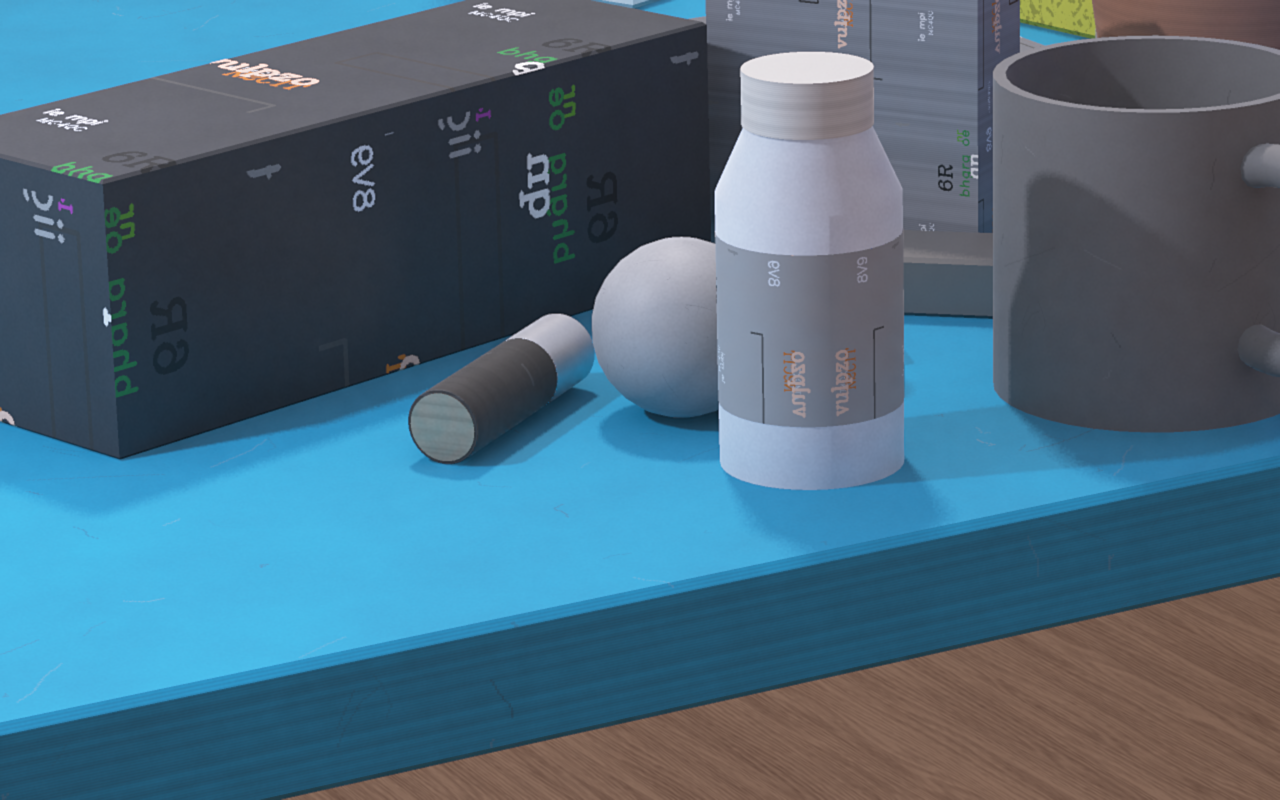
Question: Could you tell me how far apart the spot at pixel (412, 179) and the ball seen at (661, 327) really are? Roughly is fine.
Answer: about 9 cm

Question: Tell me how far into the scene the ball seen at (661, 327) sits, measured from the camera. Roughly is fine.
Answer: about 108 cm

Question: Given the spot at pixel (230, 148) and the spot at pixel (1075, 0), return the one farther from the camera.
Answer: the spot at pixel (1075, 0)

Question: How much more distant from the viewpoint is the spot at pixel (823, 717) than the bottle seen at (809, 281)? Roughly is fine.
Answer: about 185 cm

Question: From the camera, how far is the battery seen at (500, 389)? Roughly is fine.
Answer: about 108 cm

